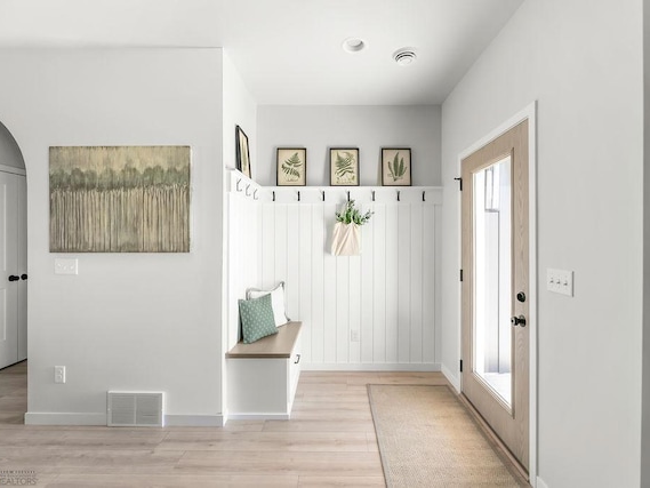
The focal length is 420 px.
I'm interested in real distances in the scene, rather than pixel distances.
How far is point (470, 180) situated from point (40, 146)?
3.08 m

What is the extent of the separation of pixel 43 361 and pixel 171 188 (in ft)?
4.90

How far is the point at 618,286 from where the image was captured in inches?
59.1

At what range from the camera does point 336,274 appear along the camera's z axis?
3.99 metres

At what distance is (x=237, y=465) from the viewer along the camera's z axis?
239 centimetres

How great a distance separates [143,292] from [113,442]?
956 millimetres

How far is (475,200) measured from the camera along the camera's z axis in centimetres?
307

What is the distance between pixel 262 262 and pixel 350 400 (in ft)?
4.93

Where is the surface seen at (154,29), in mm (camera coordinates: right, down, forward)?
(-1064, -1344, 2634)

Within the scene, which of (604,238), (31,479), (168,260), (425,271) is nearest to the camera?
(604,238)

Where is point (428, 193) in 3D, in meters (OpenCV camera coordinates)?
(0.99, -0.48, 3.95)

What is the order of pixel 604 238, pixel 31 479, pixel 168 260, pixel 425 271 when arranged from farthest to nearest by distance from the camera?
pixel 425 271
pixel 168 260
pixel 31 479
pixel 604 238

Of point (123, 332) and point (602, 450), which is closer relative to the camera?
point (602, 450)

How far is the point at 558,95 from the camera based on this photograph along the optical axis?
6.24 ft

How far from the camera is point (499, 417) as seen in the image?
259 cm

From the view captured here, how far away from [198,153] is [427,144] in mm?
2231

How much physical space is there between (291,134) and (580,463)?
3374 mm

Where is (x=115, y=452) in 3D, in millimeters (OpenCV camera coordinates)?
(-1260, 1255, 2544)

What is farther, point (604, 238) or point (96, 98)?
point (96, 98)

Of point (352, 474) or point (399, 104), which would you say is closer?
point (352, 474)

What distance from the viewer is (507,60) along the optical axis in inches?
96.8

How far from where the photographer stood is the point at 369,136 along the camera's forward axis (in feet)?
13.3

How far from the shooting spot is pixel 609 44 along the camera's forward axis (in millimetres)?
1556
